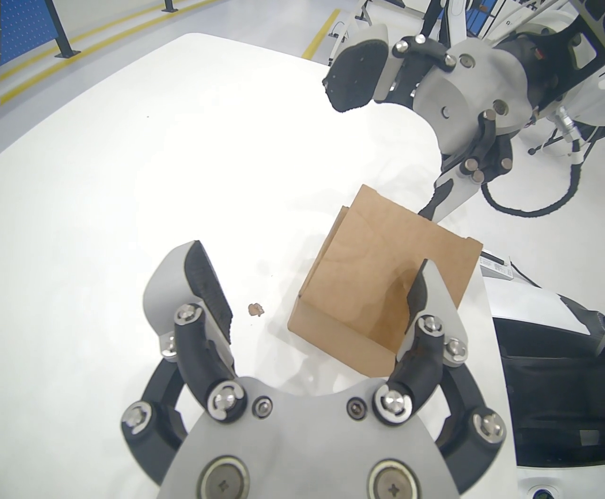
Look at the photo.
quick check: the spot at pixel 411,7 or the spot at pixel 428,111 closer to cam?
Answer:
Looks like the spot at pixel 428,111.
quick check: the spot at pixel 549,278 or the small brown crumb at 256,308 closer to cam?
Answer:
Looks like the small brown crumb at 256,308.
quick check: the spot at pixel 81,213 or the spot at pixel 427,398 closer to cam?
Answer:
Looks like the spot at pixel 427,398.
quick check: the spot at pixel 383,325 or the spot at pixel 267,335 closer to cam?
Answer:
Looks like the spot at pixel 383,325.
What's the straight distance from the spot at pixel 383,325 over to the small brown crumb at 256,308? Round it.
Answer:
Estimated: 11 cm.
Estimate the true distance between the spot at pixel 549,278 and the spot at pixel 81,213. Round it.
Answer:
Just about 189 cm.
